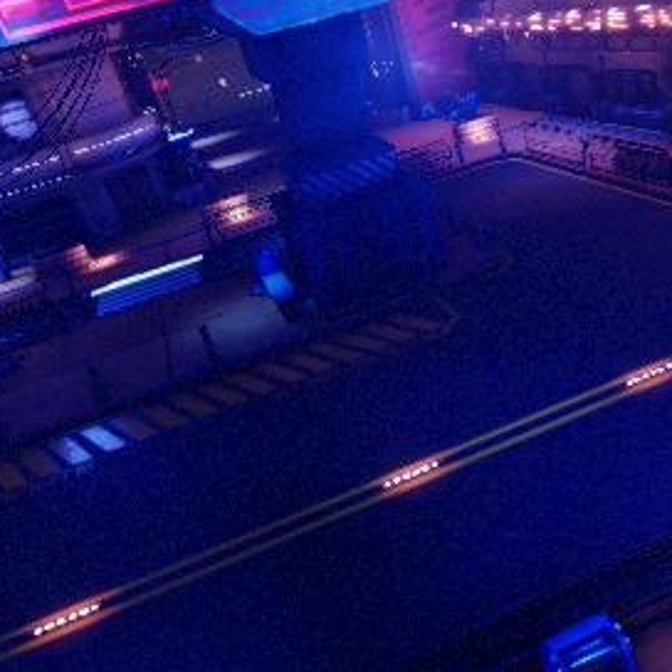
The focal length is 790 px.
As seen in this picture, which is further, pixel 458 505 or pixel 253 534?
pixel 253 534

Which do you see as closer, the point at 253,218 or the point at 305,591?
the point at 305,591

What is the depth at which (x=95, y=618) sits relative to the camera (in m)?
13.5

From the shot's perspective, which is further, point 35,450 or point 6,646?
point 35,450

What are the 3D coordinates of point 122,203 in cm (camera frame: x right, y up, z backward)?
(-990, 626, -3972)

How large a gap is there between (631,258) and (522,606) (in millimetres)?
13849

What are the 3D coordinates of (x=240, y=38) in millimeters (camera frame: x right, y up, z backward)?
(-2438, 8113, -22406)

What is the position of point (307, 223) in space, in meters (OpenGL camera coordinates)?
(-0.64, 3.03, -21.87)

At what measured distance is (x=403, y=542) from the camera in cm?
1272

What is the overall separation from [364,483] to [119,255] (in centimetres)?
2391

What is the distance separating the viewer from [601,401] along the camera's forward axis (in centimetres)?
1459

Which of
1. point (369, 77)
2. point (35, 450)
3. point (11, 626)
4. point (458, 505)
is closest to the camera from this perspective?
point (458, 505)

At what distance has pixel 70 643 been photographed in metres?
13.1

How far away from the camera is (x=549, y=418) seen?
47.9 feet

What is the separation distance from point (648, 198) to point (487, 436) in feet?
43.1

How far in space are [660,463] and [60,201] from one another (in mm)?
32645

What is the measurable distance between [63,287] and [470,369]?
21.2 metres

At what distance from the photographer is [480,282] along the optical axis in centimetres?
2172

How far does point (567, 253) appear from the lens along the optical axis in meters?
21.9

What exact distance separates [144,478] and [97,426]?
3.74 m

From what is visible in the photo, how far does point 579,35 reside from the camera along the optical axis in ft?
111

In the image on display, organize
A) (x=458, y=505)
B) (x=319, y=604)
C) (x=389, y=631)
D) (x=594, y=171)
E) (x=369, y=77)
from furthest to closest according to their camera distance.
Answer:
(x=369, y=77) → (x=594, y=171) → (x=458, y=505) → (x=319, y=604) → (x=389, y=631)

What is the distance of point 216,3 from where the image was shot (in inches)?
691
